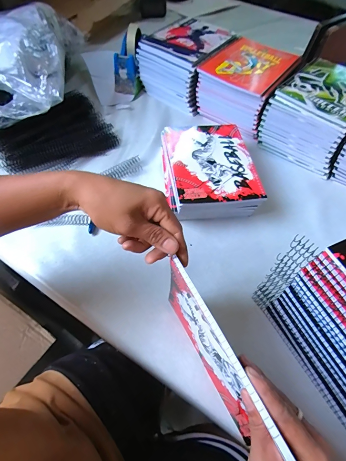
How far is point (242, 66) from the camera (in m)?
0.59
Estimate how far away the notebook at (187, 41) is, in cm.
63.4
